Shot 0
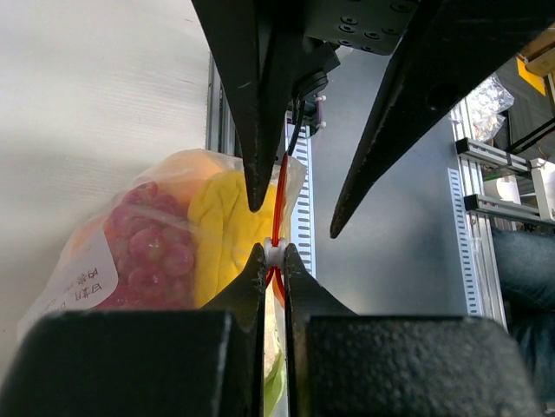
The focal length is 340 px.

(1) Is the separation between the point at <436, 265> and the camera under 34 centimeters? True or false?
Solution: False
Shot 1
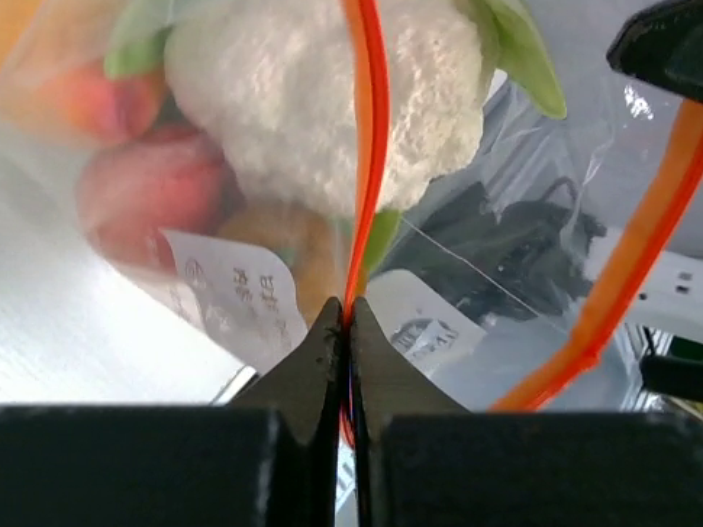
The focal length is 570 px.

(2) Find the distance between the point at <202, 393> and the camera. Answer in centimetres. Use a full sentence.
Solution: Relative to the camera, the point at <202, 393> sits at a depth of 37.5 centimeters.
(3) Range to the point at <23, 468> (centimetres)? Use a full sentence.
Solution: In camera coordinates, the point at <23, 468> has a depth of 3.3 centimeters.
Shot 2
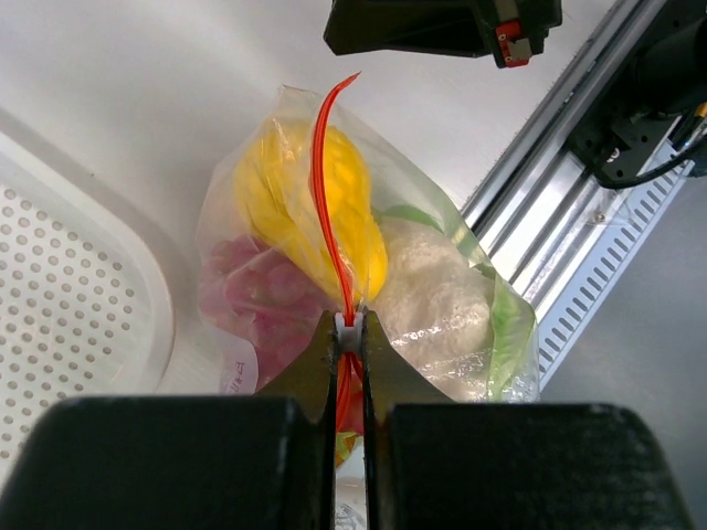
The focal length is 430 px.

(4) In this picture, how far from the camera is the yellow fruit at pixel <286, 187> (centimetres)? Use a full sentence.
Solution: The yellow fruit at pixel <286, 187> appears at a camera distance of 18.9 centimeters.
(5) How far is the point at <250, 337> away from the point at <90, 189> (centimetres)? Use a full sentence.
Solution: The direct distance between the point at <250, 337> and the point at <90, 189> works out to 21.3 centimeters.
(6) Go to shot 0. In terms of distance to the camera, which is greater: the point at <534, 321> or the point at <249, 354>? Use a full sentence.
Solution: Of the point at <534, 321> and the point at <249, 354>, the camera is farther from the point at <534, 321>.
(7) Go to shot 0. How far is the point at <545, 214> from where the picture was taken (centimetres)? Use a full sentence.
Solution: The point at <545, 214> is at a depth of 79.1 centimeters.
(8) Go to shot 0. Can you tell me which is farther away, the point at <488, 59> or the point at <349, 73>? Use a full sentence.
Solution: Of the point at <488, 59> and the point at <349, 73>, the camera is farther from the point at <349, 73>.
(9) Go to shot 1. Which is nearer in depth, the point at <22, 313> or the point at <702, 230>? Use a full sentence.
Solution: Between the point at <22, 313> and the point at <702, 230>, the one more in the foreground is the point at <22, 313>.
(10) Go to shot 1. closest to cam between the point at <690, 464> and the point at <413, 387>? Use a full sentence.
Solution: From the camera's viewpoint, the closer of the point at <690, 464> and the point at <413, 387> is the point at <690, 464>.
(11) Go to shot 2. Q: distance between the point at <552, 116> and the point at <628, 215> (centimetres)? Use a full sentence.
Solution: The distance from the point at <552, 116> to the point at <628, 215> is 11.5 centimeters.
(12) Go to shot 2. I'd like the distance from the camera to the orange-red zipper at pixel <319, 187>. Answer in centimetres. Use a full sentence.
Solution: Measured from the camera, the orange-red zipper at pixel <319, 187> is 17.2 centimeters away.
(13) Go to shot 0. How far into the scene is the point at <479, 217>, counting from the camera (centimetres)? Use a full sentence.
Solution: The distance from the camera to the point at <479, 217> is 69.9 centimeters.
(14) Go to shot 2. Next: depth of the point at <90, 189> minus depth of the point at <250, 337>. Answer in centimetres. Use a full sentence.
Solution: The distance from the camera to the point at <90, 189> minus the distance to the point at <250, 337> comes out to 12.6 centimeters.
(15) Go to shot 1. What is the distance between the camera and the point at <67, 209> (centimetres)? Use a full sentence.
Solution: The distance between the lens and the point at <67, 209> is 30.3 centimeters.
